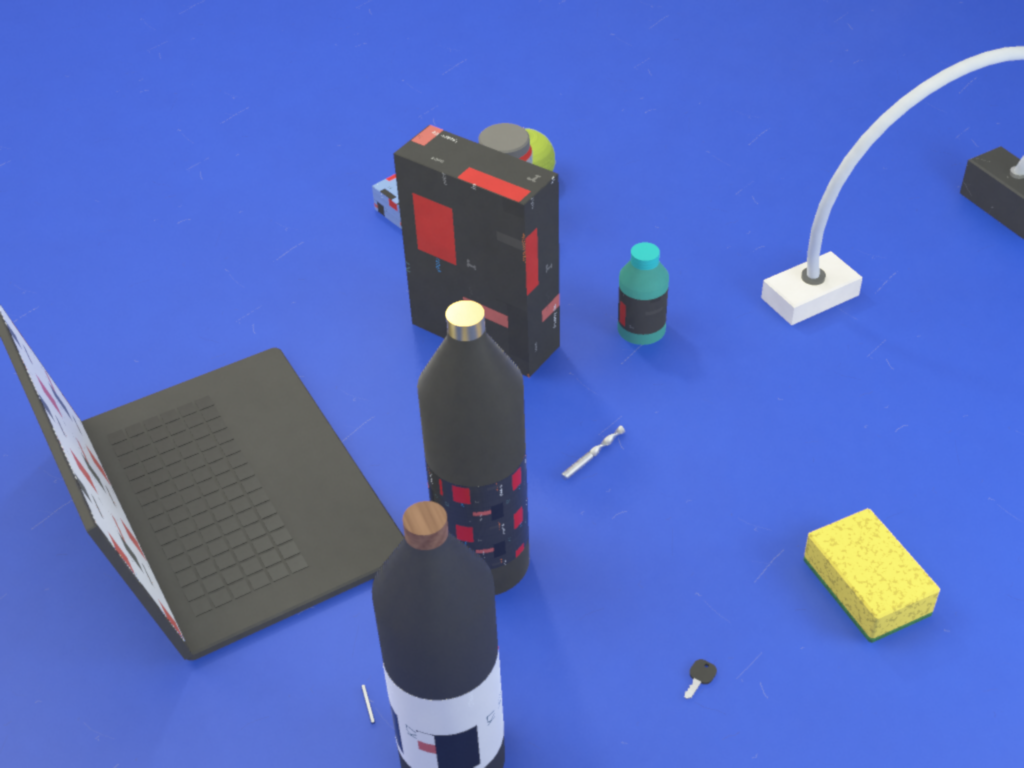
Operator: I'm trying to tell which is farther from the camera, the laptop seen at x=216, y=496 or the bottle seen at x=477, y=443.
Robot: the laptop
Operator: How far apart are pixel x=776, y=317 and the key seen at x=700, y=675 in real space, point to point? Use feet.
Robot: 1.6 feet
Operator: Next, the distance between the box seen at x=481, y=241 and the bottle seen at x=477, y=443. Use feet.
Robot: 1.0 feet
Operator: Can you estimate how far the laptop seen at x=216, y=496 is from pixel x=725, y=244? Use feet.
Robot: 2.2 feet
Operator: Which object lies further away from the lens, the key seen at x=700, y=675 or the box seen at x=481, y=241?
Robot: the box
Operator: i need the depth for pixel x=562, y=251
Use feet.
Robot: 5.3 feet
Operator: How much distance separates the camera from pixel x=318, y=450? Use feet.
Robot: 4.5 feet
